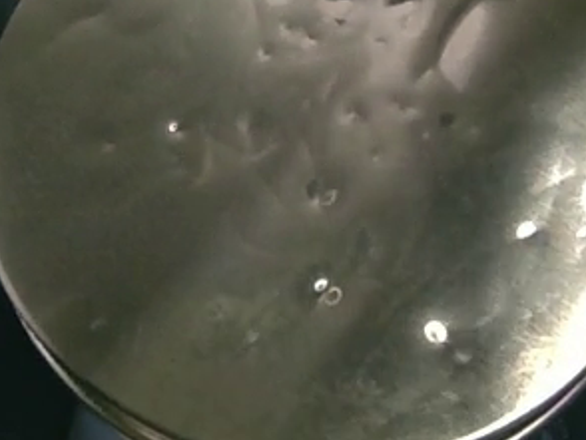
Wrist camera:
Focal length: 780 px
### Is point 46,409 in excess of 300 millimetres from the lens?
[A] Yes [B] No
B

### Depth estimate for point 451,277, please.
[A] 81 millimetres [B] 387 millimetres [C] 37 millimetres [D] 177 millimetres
A

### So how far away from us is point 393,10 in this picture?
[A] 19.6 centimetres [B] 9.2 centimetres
B

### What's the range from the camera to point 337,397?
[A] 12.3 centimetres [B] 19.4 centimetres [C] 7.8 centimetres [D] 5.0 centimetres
C

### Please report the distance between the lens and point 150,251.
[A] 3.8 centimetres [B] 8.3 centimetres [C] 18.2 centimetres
B

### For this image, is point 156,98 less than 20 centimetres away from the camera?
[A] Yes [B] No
A

